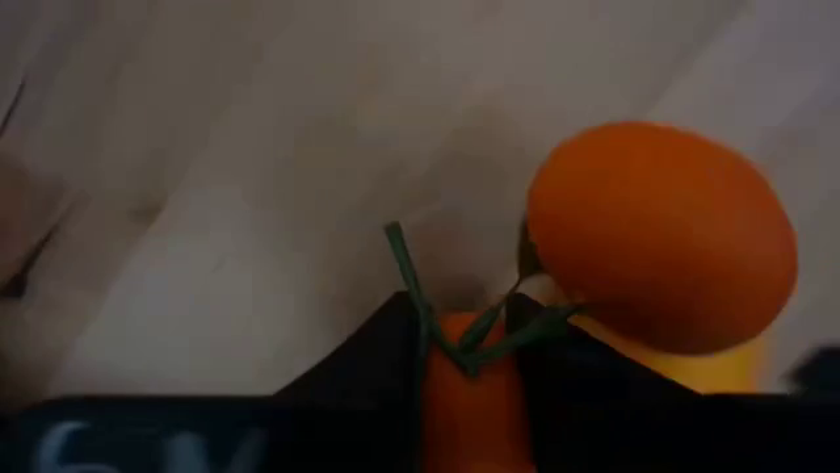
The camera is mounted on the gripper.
What's the left/right, up/down, in/out move that gets the jaws onto the orange fruit at 477,440, in mm? Leave out the unit. Count right and down and forward as positive. -> (0, 8, -33)
